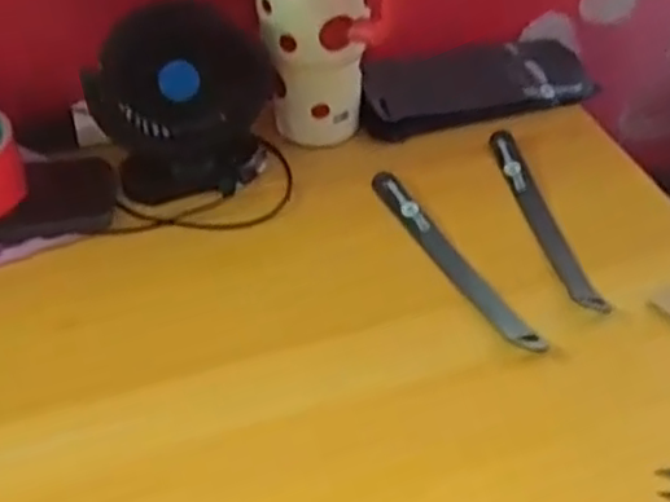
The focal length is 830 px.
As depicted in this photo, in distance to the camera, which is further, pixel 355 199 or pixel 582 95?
pixel 582 95

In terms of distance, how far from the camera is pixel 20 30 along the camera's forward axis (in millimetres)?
638

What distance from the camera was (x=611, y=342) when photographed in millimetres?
514

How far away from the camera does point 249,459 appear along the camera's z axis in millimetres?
532

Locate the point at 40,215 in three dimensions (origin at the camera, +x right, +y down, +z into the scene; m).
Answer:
(-0.229, -0.028, 0.643)

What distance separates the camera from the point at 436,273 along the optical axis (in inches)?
22.26

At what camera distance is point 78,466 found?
512mm

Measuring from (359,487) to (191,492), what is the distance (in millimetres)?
106

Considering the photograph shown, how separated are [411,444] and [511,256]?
153mm

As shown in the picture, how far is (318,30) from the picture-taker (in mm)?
594

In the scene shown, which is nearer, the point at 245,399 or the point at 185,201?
the point at 245,399

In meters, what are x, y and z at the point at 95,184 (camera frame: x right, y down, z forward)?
(-0.188, -0.052, 0.649)

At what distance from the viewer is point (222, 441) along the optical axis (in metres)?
0.536

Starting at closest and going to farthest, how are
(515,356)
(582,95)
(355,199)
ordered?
1. (515,356)
2. (355,199)
3. (582,95)

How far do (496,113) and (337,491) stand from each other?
0.338 metres

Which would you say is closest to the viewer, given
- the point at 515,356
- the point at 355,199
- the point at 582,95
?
the point at 515,356

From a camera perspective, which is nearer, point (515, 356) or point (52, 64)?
point (515, 356)

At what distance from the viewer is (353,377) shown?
545mm

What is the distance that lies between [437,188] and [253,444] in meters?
0.242

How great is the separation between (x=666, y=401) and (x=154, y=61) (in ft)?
1.314

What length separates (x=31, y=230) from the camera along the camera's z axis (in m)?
0.642

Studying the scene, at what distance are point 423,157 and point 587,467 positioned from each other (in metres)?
0.286

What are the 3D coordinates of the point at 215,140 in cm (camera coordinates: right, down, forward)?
(-9.2, -8.5, 63.6)
